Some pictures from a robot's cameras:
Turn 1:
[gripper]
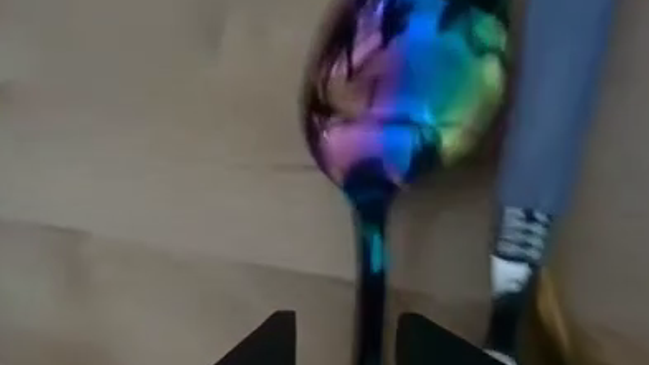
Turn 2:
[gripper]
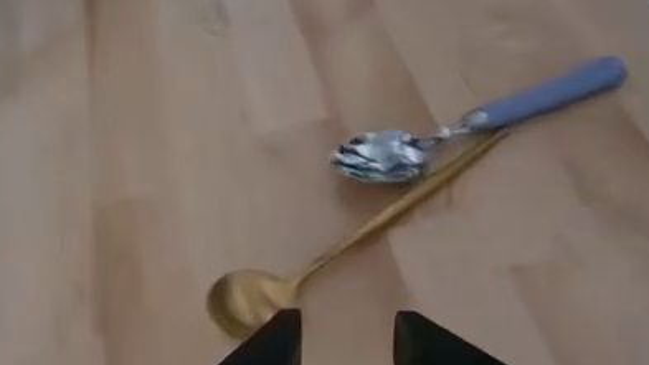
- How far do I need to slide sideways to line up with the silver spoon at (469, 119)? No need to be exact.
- Right: 3 inches
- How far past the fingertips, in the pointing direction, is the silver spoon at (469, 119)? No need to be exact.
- About 7 inches
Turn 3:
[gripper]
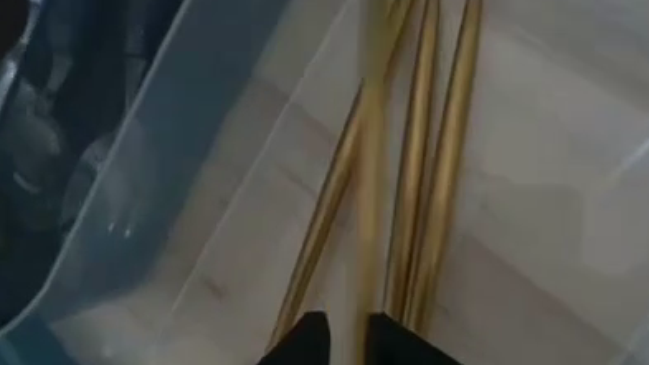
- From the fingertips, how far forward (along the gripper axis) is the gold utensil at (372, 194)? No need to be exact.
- About 2 inches
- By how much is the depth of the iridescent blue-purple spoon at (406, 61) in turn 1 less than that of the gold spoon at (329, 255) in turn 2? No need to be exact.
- 6 inches
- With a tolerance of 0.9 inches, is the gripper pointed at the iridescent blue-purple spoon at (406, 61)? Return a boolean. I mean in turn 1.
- False
